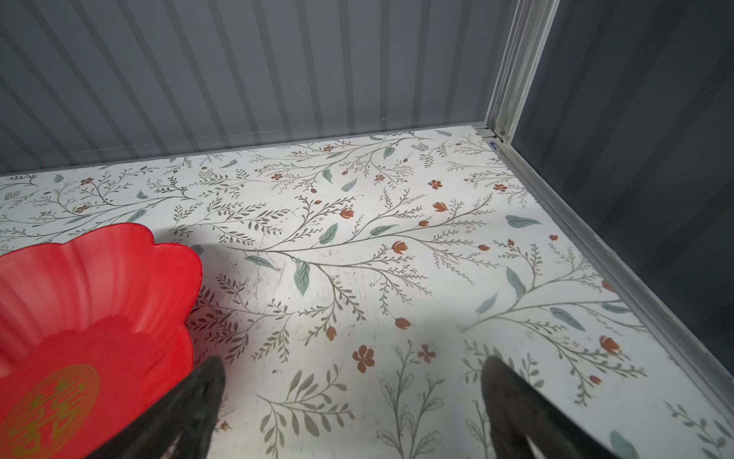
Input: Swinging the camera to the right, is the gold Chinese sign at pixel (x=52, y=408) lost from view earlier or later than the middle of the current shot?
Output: earlier
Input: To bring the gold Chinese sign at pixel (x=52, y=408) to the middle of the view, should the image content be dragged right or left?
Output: right
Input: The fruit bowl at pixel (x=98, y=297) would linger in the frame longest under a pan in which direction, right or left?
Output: left
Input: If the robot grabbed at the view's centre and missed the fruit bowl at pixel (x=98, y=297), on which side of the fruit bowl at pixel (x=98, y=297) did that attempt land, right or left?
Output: right
